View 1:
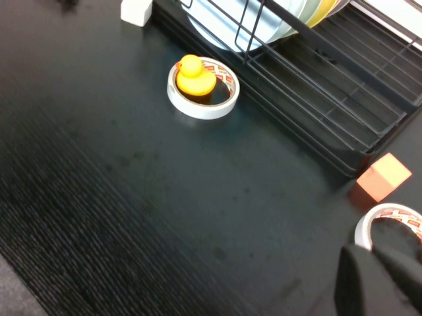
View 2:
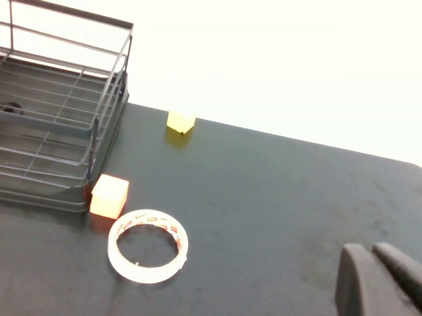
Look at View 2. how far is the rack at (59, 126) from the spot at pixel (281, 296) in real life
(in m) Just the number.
0.329
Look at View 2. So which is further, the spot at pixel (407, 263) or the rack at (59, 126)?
rack at (59, 126)
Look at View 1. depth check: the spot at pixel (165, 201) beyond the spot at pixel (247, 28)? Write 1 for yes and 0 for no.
0
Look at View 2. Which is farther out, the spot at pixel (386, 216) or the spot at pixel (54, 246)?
spot at pixel (386, 216)
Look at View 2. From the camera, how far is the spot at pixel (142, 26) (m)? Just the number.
0.663
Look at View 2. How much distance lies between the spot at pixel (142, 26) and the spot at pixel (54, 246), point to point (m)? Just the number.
0.384
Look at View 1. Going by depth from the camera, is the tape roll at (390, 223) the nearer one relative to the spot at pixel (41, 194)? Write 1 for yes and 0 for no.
0
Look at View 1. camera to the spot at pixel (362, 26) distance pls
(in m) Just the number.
0.658
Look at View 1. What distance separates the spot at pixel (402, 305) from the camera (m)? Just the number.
0.083
